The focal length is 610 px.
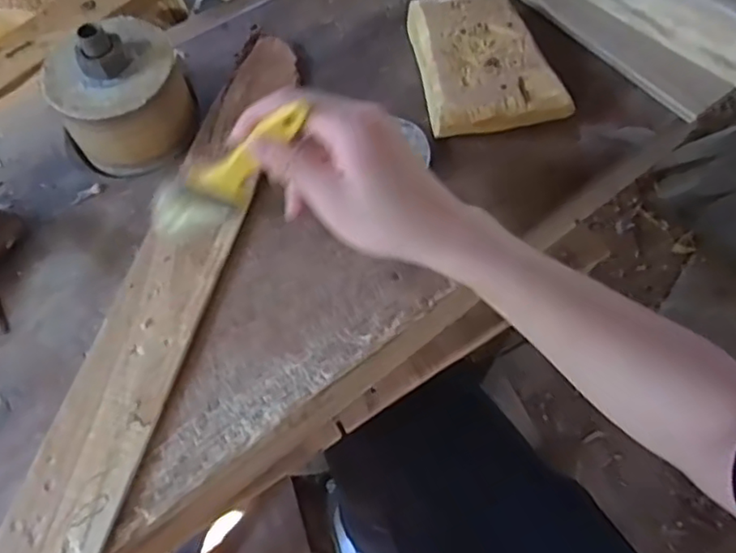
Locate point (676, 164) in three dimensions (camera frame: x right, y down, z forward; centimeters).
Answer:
(63.5, -23.8, 126.4)

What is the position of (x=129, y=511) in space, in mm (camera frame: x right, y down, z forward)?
(-149, 144, 390)

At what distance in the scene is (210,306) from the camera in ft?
1.435

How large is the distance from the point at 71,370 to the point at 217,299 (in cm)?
11.0

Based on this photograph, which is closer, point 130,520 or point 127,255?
point 130,520

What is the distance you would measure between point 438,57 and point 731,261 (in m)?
0.980

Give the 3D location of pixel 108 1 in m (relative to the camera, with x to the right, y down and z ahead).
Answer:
(-0.279, -0.296, 0.612)

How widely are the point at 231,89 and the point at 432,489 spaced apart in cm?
41.4

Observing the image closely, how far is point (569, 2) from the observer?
532 millimetres

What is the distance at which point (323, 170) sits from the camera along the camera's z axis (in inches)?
13.92

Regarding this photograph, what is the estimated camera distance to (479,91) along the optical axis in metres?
0.462

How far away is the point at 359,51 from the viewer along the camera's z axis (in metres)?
0.536

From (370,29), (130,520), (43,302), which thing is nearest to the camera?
(130,520)

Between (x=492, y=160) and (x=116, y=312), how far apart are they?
0.306m

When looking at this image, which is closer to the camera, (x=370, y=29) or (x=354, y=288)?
(x=354, y=288)

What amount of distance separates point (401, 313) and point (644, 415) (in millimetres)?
171

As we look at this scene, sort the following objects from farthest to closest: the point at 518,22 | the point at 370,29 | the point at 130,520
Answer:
the point at 370,29, the point at 518,22, the point at 130,520

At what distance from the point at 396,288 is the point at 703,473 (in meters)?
0.229

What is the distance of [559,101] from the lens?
473 millimetres

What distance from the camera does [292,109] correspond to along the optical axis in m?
0.336

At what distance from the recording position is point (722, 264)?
1.210 m

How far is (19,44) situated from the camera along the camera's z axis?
1.997 ft

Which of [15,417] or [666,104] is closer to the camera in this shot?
[15,417]
